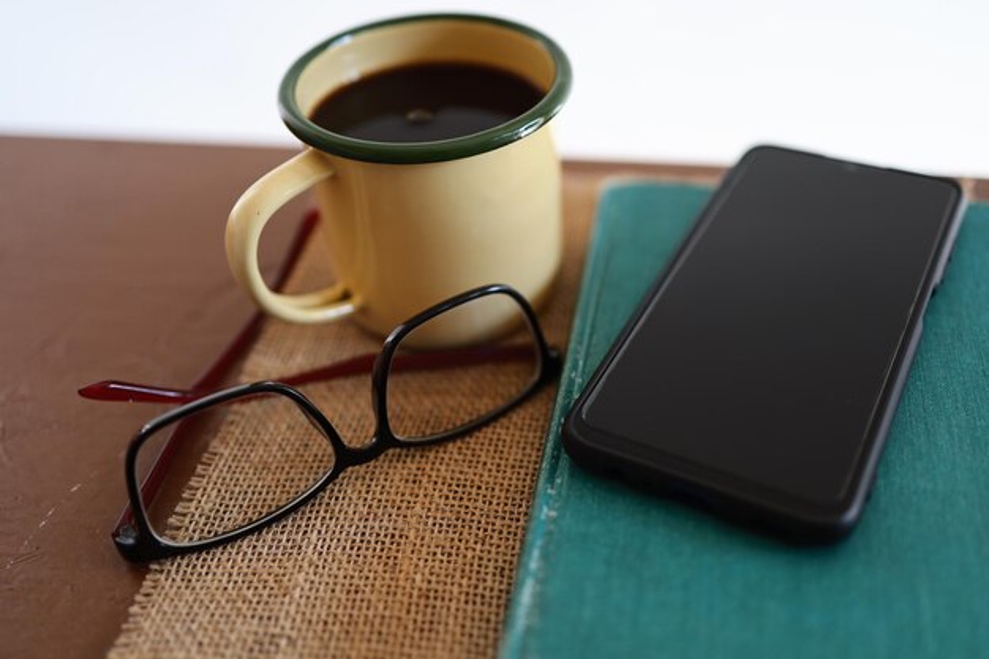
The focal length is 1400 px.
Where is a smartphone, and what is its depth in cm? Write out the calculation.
Location: (774, 343)
Edges: (664, 492), (901, 173)
Size in the image = √((901 - 664)² + (492 - 173)²) = 397 px
Actual size ≈ 10.9 cm
Distance = focal length · actual size / size in the image = 1400 · 10.9 / 397 = 38.4 cm
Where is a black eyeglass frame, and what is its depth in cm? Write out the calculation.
Location: (343, 455)
Edges: (112, 538), (539, 329)
Size in the image = √((539 - 112)² + (538 - 329)²) = 475 px
Actual size ≈ 13.0 cm
Distance = focal length · actual size / size in the image = 1400 · 13.0 / 475 = 38.3 cm
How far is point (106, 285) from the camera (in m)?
0.468
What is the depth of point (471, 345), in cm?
43.0
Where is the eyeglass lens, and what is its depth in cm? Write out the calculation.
Location: (234, 466)
Edges: (147, 509), (315, 427)
Size in the image = √((315 - 147)² + (509 - 427)²) = 187 px
Actual size ≈ 5.3 cm
Distance = focal length · actual size / size in the image = 1400 · 5.3 / 187 = 39.7 cm
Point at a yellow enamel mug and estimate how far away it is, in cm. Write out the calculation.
Location: (416, 185)
Edges: (258, 302), (567, 62)
Size in the image = √((567 - 258)² + (302 - 62)²) = 391 px
Actual size ≈ 11.4 cm
Distance = focal length · actual size / size in the image = 1400 · 11.4 / 391 = 40.8 cm
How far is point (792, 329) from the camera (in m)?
0.390
